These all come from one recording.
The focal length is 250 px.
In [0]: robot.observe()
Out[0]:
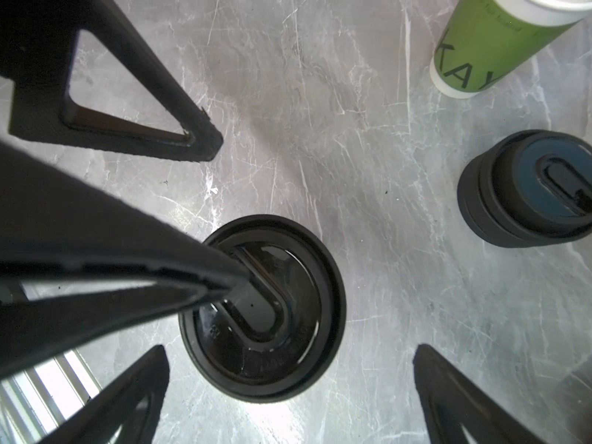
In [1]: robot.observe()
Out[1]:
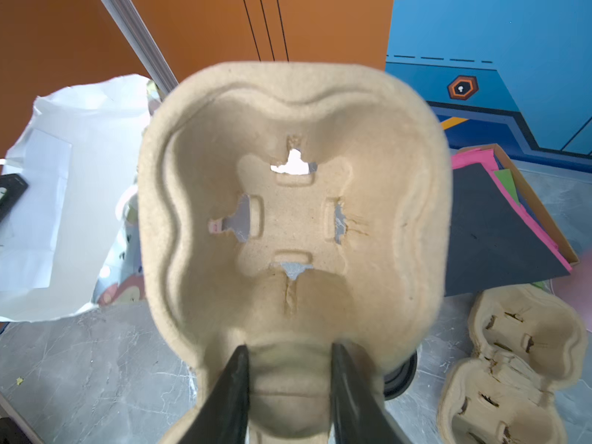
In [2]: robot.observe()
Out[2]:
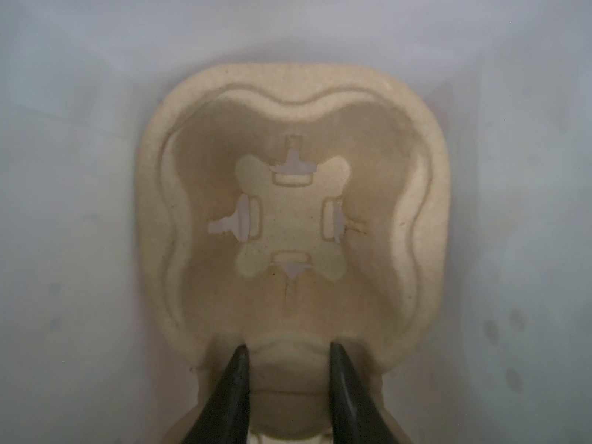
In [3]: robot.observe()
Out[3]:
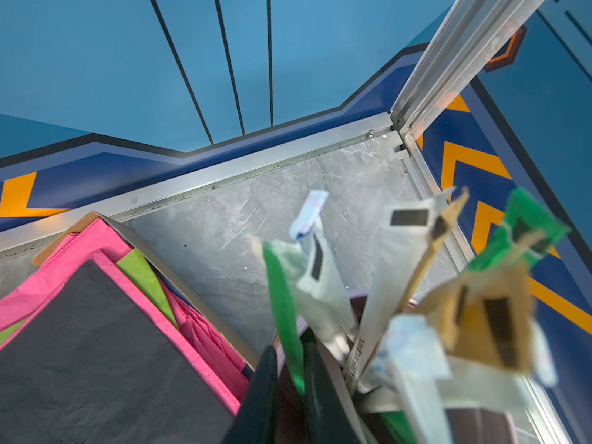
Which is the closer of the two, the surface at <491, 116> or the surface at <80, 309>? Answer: That would be the surface at <80, 309>.
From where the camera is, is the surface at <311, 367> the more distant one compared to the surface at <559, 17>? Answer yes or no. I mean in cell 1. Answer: no
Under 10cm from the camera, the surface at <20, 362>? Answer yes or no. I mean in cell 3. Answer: no
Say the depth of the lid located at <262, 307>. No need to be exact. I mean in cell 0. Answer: That's 12cm.
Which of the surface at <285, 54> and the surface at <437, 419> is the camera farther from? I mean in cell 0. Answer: The surface at <285, 54> is the more distant one.
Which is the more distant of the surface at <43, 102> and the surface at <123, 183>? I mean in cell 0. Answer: It's the surface at <123, 183>.
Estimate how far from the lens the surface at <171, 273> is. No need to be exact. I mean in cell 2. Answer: 9cm.
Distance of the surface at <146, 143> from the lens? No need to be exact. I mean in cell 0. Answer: Its depth is about 11cm.
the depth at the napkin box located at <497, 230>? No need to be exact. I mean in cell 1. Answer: Looks like 37cm.
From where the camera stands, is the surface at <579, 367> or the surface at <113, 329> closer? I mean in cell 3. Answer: That's the surface at <113, 329>.
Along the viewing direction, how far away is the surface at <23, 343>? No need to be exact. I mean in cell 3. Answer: Looks like 20cm.
